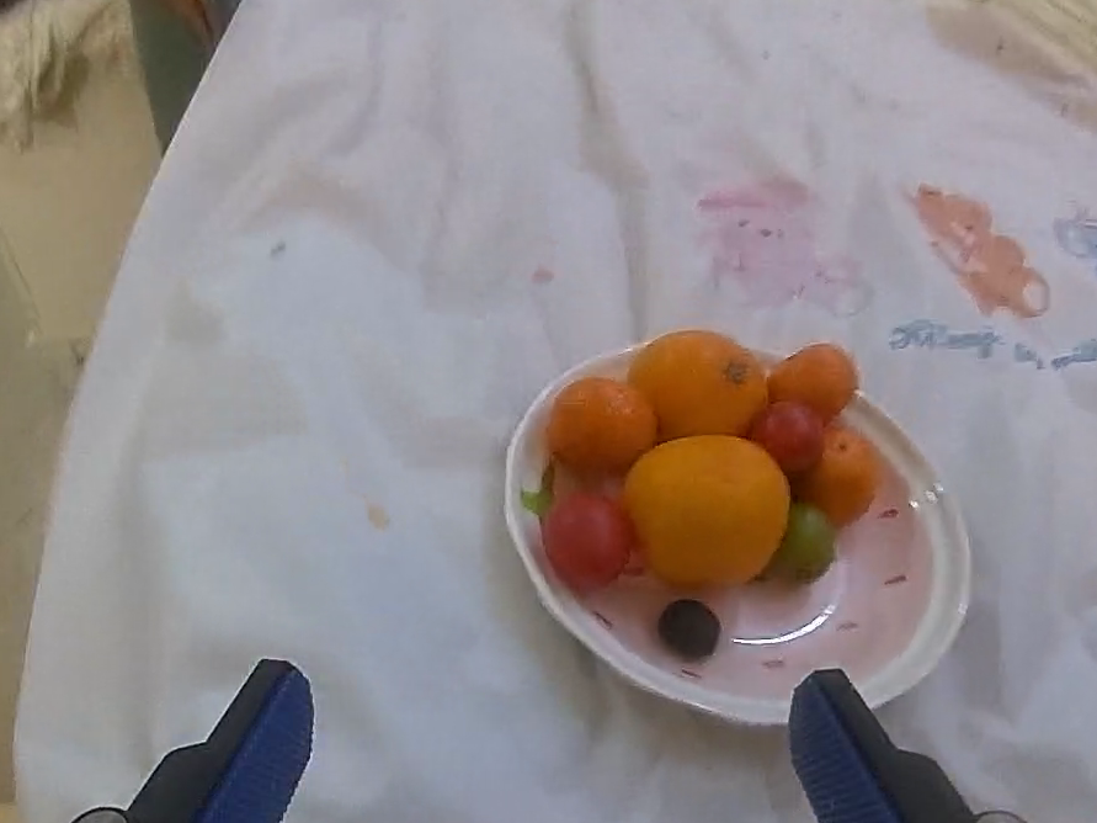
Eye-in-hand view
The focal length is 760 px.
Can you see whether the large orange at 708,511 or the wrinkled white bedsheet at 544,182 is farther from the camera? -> the wrinkled white bedsheet
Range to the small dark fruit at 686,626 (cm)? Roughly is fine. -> approx. 27 centimetres
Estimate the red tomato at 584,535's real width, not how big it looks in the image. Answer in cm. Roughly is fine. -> approx. 3 centimetres
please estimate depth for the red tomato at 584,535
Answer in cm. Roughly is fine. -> approx. 26 centimetres
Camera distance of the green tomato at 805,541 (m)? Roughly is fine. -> approx. 0.29 metres
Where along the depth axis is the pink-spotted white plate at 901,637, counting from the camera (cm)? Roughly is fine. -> approx. 27 centimetres
